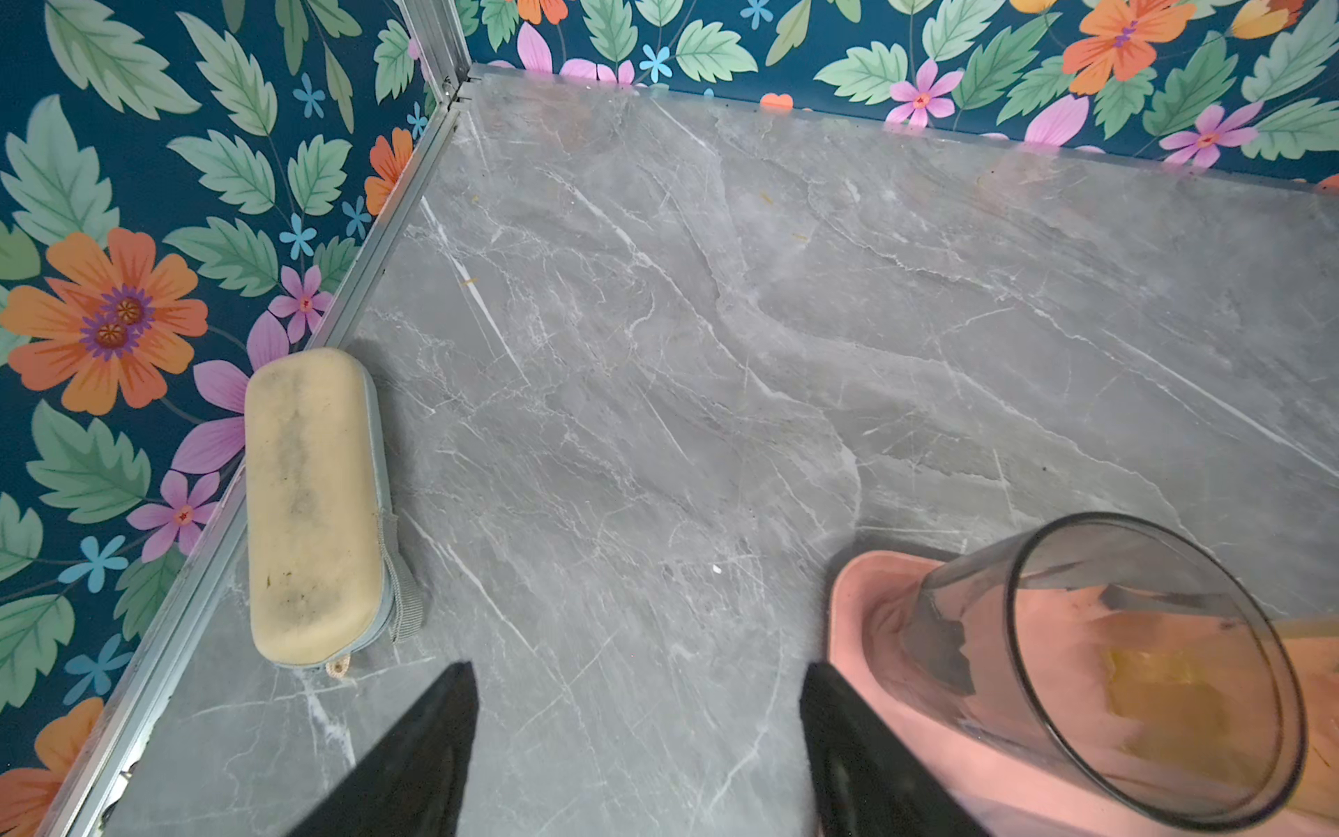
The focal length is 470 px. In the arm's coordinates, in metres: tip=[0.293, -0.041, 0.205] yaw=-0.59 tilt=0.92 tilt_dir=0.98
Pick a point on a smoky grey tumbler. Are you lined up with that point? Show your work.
Smoky grey tumbler: at (1130, 674)
Going straight down, the gripper lands at: (639, 677)
Error right in the image ≈ 0.197 m
Error up in the image ≈ 0.000 m
Image right, in the arm's axes = (cos(yaw), sin(yaw)) = (cos(-0.59), sin(-0.59)) = (0.831, -0.556)
Image up, in the arm's axes = (-sin(yaw), cos(yaw)) = (0.556, 0.831)
Move = error right × image right + error up × image up = 0.197 × (0.831, -0.556) + 0.000 × (0.556, 0.831) = (0.164, -0.110) m
New position = tip + move = (0.293, -0.041) + (0.164, -0.110) = (0.457, -0.151) m
Distance to move = √(0.164² + (-0.110)²) = 0.197 m
Lined up (within 0.02 m)? 0.197 ≥ 0.02, so no
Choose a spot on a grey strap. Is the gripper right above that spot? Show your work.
Grey strap: at (408, 598)
Going straight down, the gripper lands at: (639, 677)
Error right in the image ≈ -0.131 m
Error up in the image ≈ 0.040 m
Image right, in the arm's axes = (cos(yaw), sin(yaw)) = (cos(-0.59), sin(-0.59)) = (0.831, -0.556)
Image up, in the arm's axes = (-sin(yaw), cos(yaw)) = (0.556, 0.831)
Move = error right × image right + error up × image up = -0.131 × (0.831, -0.556) + 0.040 × (0.556, 0.831) = (-0.087, 0.106) m
New position = tip + move = (0.293, -0.041) + (-0.087, 0.106) = (0.206, 0.065) m
Distance to move = √((-0.087)² + 0.106²) = 0.137 m
Lined up (within 0.02 m)? 0.137 ≥ 0.02, so no
